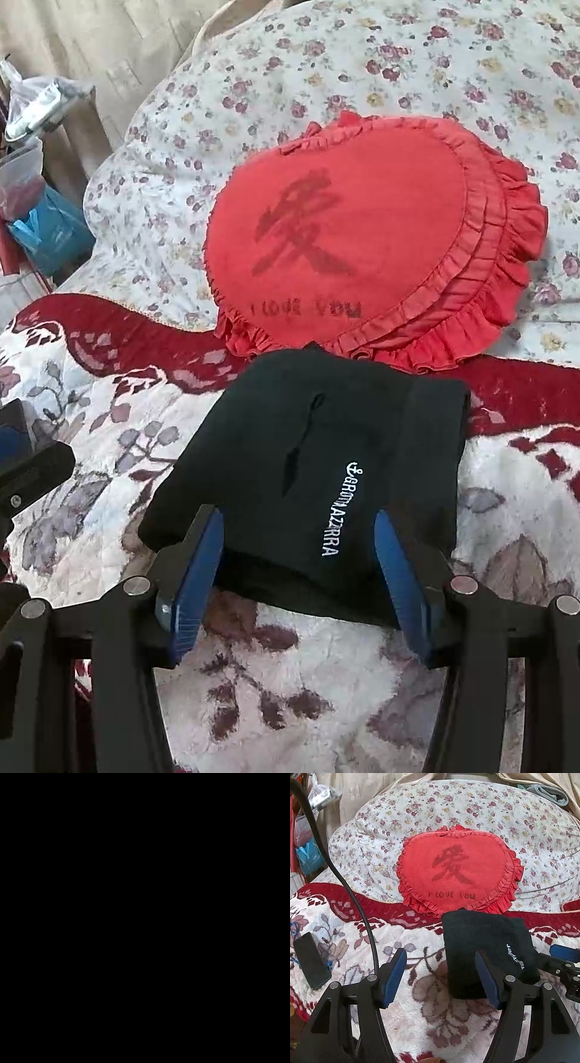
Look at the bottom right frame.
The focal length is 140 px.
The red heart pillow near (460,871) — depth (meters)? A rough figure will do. 0.37 meters
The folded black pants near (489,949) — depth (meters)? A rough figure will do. 0.23 meters
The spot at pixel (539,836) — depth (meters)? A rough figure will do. 0.39 meters
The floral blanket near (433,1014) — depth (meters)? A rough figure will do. 0.19 meters
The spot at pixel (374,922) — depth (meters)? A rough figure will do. 0.40 meters
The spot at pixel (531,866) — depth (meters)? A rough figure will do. 0.43 meters
